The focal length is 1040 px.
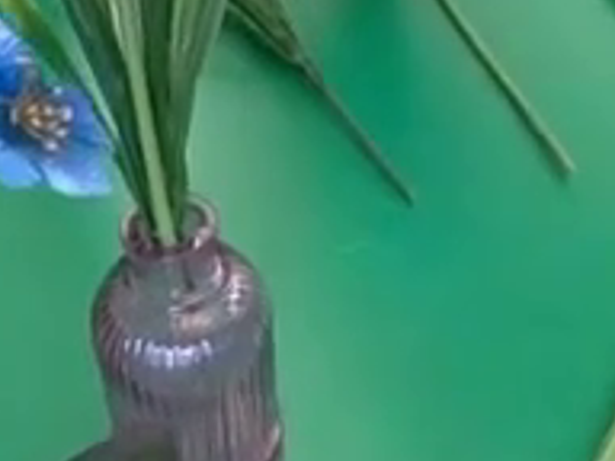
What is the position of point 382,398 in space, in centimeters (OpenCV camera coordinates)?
(3.2, 7.0, 43.4)

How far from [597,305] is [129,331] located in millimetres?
235

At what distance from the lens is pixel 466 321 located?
463 millimetres

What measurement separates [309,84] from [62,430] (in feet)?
0.829

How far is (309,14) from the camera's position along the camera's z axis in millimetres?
641

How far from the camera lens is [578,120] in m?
0.566

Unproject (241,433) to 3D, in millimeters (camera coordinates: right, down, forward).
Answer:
(-22, 70, 360)

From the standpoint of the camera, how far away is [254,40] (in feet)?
2.035

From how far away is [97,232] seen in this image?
505 millimetres

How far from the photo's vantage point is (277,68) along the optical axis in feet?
1.970

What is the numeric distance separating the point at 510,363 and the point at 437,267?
0.064m

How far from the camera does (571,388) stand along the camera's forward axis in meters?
0.435

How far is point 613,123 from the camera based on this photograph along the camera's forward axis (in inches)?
22.29

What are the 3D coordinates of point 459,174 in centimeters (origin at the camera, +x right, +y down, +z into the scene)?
(7.8, -2.8, 53.6)

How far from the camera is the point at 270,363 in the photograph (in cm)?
35.3

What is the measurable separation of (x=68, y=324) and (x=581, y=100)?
0.999 feet
